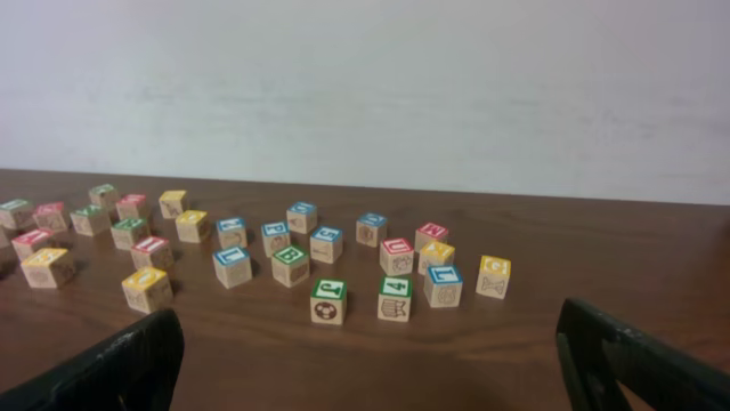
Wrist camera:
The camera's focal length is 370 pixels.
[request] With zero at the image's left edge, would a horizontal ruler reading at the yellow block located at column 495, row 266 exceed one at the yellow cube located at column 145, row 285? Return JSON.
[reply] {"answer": "yes"}
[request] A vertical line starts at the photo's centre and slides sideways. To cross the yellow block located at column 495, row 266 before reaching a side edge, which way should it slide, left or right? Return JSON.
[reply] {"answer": "right"}
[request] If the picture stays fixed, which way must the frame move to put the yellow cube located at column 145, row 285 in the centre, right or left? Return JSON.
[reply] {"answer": "left"}
